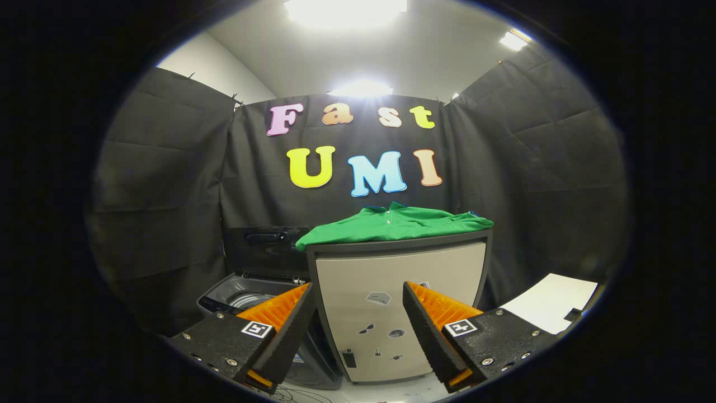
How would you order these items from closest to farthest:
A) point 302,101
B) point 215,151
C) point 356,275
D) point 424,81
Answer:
1. point 356,275
2. point 215,151
3. point 302,101
4. point 424,81

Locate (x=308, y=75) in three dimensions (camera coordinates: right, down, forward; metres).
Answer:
(-0.842, -2.357, 1.982)

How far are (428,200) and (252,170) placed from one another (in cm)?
116.9

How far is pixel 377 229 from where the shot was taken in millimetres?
402

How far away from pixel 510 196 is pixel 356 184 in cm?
92.9

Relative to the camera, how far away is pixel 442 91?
2.472 m

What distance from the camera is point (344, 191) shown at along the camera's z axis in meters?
1.138

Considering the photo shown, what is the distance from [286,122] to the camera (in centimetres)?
111.8

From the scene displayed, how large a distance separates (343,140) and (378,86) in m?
2.308

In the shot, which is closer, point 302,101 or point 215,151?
point 215,151

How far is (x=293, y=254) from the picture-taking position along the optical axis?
591 mm

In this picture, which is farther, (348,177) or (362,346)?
(348,177)

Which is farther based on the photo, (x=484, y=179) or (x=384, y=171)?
(x=384, y=171)

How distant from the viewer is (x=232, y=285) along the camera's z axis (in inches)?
19.85

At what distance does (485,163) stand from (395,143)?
0.620 m

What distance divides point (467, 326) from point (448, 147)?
1.348m

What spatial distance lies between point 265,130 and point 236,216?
0.719 meters

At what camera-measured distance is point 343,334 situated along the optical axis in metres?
0.363

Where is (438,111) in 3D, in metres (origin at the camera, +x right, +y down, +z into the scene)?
(0.616, -0.921, 1.210)

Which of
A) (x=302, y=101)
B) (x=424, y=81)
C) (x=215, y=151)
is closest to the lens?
(x=215, y=151)

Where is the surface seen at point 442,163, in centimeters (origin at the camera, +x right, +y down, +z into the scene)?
(54.7, -35.7, 114.5)

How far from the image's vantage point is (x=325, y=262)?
34.0 centimetres

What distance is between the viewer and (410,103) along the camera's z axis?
124.1cm
